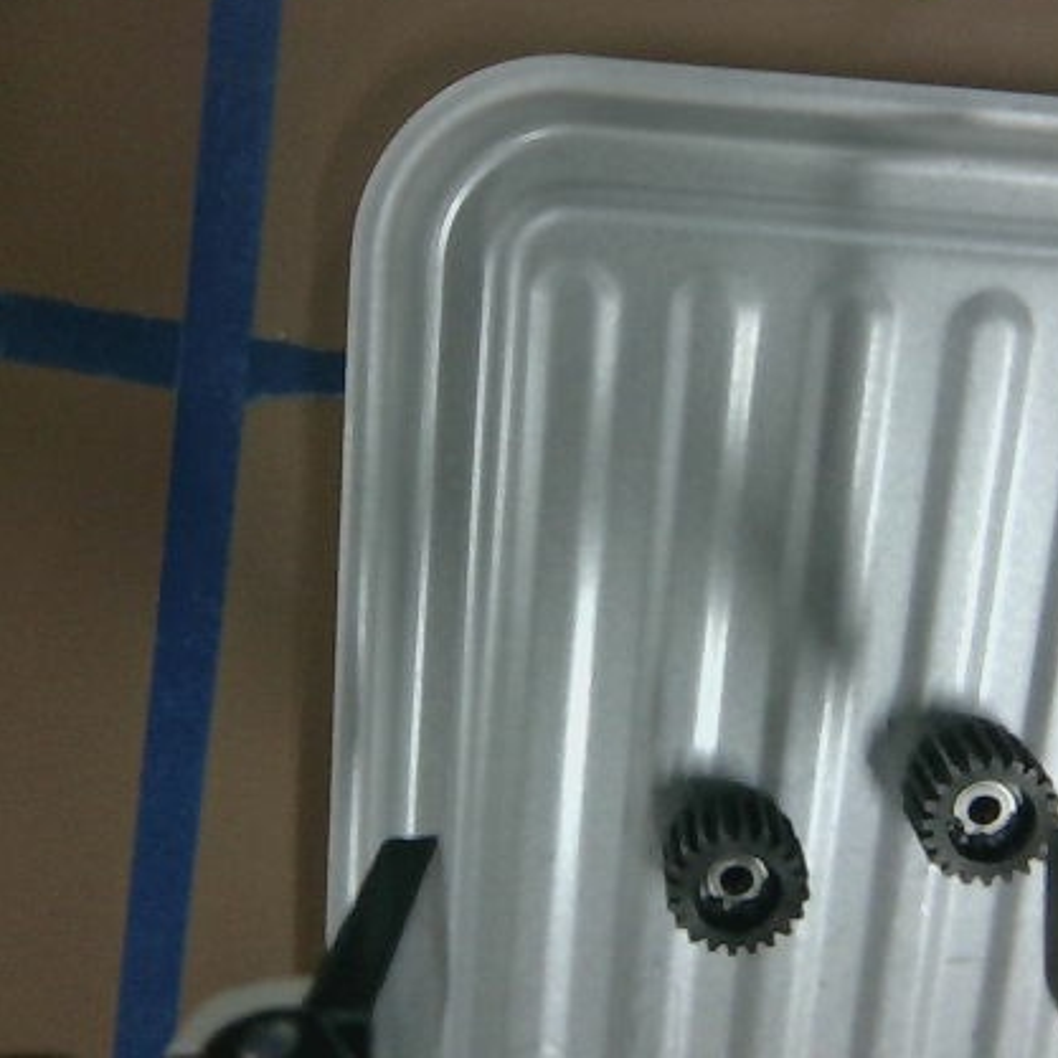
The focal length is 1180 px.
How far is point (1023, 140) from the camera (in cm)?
16.3
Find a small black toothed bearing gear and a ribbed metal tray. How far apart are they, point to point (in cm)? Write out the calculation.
Small black toothed bearing gear: pixel (734, 861), depth ≈ 17.8 cm
Ribbed metal tray: pixel (795, 409), depth ≈ 17.3 cm
Difference across the image ≈ 6.8 cm
Depth difference = 17.8 − 17.3 = 0.5 cm
Distance = √(difference across the image² + depth difference²) = √(6.8² + 0.5²) = 6.8 cm
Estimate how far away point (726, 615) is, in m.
0.18
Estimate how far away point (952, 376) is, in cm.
17.2
